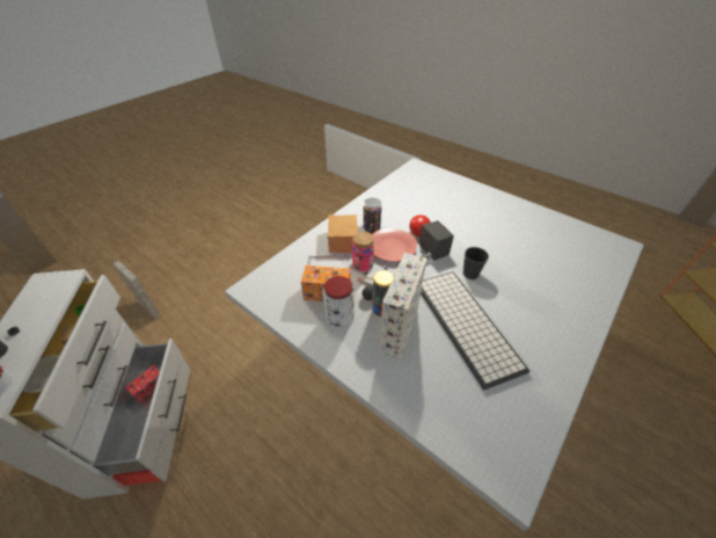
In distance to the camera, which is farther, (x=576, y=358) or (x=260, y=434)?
(x=260, y=434)

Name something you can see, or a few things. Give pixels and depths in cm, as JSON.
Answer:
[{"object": "jar", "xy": [363, 252], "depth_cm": 107.0}, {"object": "cup", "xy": [470, 267], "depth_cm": 106.7}, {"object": "can", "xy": [380, 290], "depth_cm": 93.1}]

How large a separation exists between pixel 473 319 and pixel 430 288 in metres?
0.15

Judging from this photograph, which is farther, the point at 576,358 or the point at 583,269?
the point at 583,269

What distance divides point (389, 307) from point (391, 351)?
0.556 ft

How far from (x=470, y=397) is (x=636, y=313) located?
181.4 centimetres

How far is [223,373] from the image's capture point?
6.002 ft

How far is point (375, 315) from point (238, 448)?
1030mm

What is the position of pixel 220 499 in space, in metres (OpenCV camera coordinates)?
(-0.543, 0.911, 1.448)

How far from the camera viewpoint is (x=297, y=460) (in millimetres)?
1546

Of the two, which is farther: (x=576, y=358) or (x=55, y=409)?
(x=55, y=409)

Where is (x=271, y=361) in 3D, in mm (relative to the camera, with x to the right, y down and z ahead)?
(-443, 474, 1879)

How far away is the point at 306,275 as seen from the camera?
101.6 cm

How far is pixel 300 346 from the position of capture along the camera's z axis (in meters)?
0.95

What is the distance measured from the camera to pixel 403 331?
83.3 centimetres

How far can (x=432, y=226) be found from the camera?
115.3 cm

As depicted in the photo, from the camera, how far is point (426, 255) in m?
1.15

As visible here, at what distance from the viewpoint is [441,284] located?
1.07 metres
